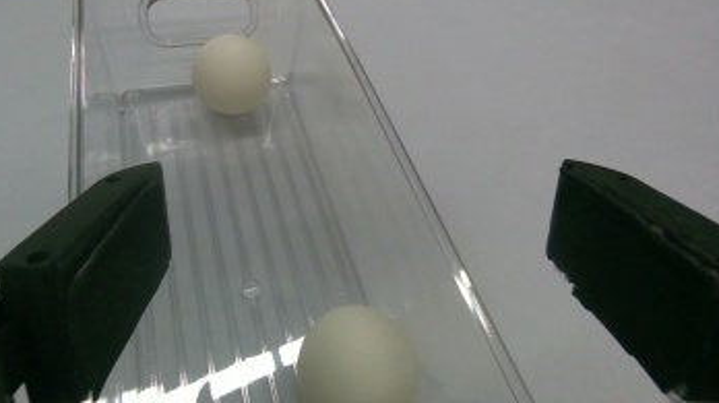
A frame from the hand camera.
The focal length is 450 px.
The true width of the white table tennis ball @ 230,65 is 38 mm.
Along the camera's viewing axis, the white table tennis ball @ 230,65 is 219 mm out.
